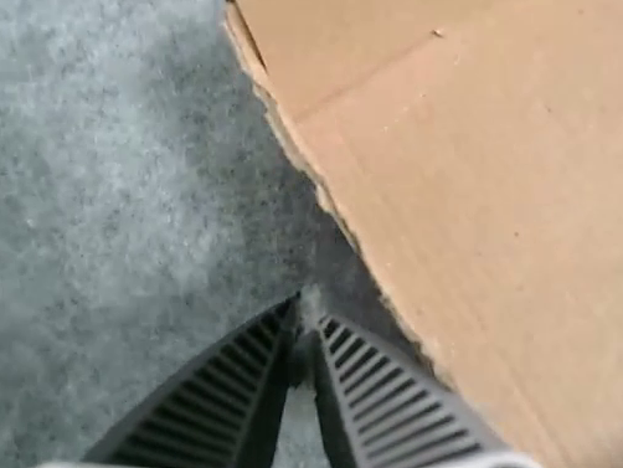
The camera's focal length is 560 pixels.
> Depth of the point at (231, 456) from the viewer?
85 mm
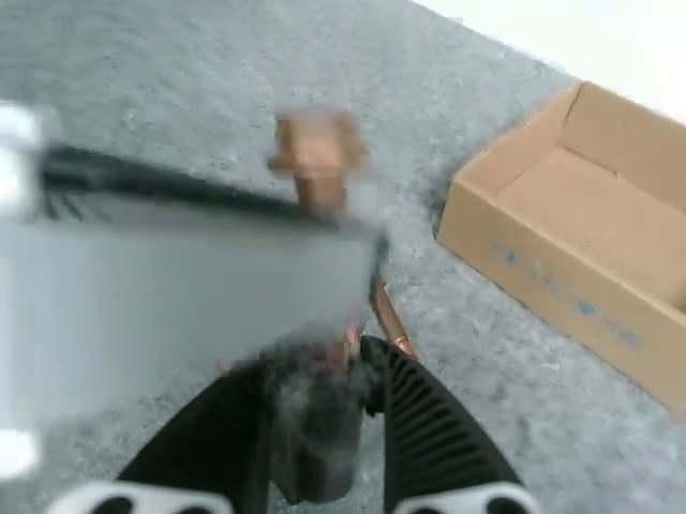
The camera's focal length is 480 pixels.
> Depth of the point at (316, 106) from the viewer?
382 mm
